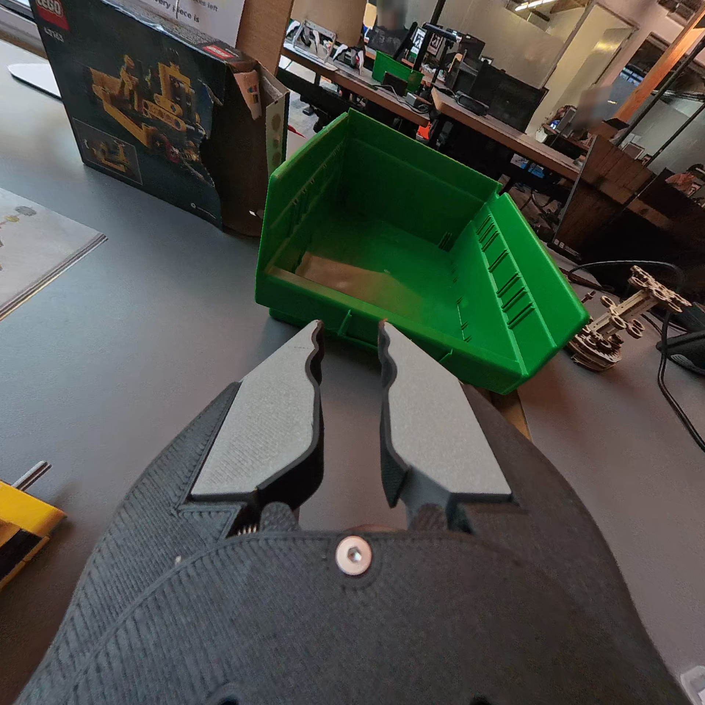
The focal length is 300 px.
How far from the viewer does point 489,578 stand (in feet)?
0.155

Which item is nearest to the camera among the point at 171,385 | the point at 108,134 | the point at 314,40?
the point at 171,385

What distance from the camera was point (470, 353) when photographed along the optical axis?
0.684 ft

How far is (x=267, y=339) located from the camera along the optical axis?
220 mm

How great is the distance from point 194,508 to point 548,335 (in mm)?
232

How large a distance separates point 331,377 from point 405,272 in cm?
19.5

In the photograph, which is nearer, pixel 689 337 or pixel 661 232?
pixel 689 337

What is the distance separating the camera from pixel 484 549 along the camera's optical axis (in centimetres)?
5.1

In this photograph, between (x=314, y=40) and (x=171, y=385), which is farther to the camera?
(x=314, y=40)

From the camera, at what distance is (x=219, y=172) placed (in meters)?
0.251

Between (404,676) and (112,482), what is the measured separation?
153 mm

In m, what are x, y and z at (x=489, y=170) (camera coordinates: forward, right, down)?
(1.751, 0.810, -1.075)

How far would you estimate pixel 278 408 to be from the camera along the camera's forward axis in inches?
3.33

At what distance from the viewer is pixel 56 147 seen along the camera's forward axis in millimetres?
274

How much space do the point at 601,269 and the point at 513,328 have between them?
0.453m

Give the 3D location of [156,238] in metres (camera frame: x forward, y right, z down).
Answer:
(0.245, -0.163, -0.095)

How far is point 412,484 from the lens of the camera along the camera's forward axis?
0.225 feet

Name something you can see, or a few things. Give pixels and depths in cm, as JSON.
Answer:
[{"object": "grey tabletop", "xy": [160, 305], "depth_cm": 20.5}, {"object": "empty green plastic bin", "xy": [404, 244], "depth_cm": 40.1}]
